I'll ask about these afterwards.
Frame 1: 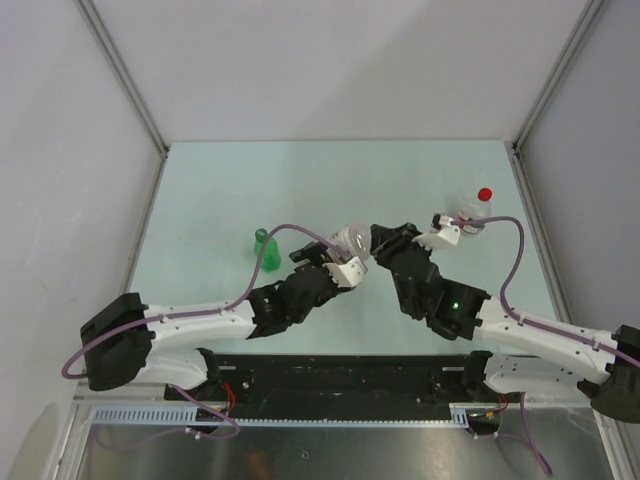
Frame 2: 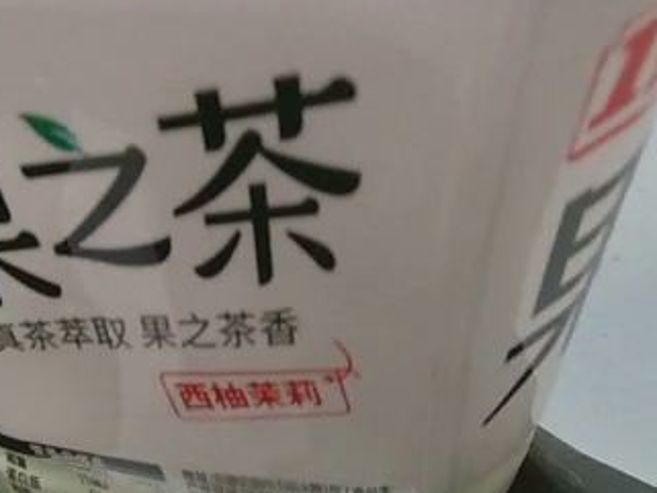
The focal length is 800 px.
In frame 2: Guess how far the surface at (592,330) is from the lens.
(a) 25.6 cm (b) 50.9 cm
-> a
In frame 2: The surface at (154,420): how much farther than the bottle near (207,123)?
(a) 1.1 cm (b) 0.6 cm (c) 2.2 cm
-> c
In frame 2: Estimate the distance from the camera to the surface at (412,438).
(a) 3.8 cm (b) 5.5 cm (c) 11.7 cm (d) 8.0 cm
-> d
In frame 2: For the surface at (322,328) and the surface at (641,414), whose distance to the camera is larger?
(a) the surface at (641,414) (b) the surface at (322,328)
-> a
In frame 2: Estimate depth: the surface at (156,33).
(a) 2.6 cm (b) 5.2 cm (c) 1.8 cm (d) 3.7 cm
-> b
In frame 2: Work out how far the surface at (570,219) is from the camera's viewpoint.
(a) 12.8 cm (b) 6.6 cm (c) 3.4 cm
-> b
